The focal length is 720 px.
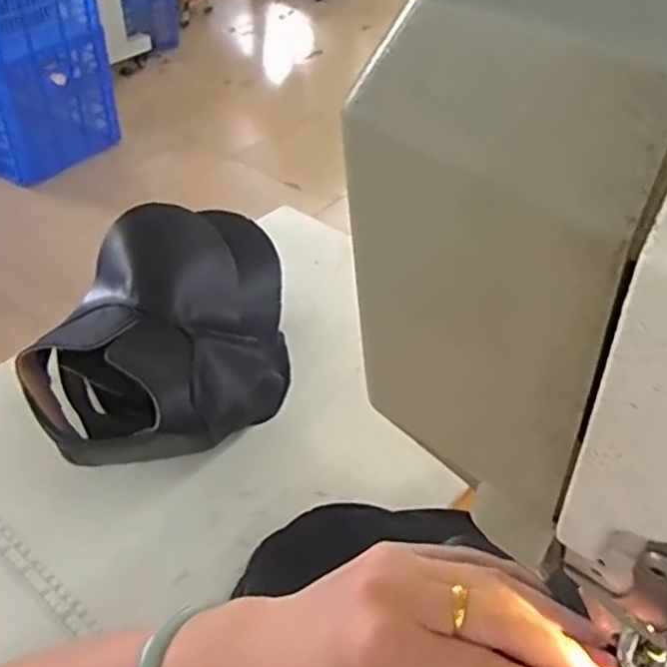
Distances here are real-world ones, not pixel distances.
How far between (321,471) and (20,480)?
23.8 centimetres

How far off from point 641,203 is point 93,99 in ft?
8.931

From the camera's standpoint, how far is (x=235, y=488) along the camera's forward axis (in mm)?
545

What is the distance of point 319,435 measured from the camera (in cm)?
57.2

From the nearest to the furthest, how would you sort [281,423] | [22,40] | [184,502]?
[184,502] < [281,423] < [22,40]

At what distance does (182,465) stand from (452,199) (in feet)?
1.576

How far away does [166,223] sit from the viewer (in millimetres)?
581

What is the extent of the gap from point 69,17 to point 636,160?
267.2 centimetres

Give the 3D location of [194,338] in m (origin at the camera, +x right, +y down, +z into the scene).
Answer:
(-0.103, 0.004, 0.528)

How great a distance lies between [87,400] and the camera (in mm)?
514

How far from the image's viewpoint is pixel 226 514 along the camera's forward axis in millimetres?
532

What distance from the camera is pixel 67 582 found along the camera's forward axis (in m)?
0.491

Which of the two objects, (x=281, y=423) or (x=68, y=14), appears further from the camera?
(x=68, y=14)

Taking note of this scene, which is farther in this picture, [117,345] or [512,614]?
[117,345]

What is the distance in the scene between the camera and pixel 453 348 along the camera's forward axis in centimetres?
15.7

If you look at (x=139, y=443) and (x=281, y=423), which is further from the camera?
(x=281, y=423)

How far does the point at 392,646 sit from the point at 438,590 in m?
0.026

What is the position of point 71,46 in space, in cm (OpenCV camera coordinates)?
(-88.1, -96.4, 243.1)

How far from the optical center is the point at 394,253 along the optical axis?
0.147 meters

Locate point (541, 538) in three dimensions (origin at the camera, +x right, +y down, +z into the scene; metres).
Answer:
(0.052, 0.051, 0.178)

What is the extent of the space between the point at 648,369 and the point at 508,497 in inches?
2.83

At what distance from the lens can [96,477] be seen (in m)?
0.557

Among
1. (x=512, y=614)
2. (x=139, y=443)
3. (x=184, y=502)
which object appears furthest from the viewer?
(x=184, y=502)
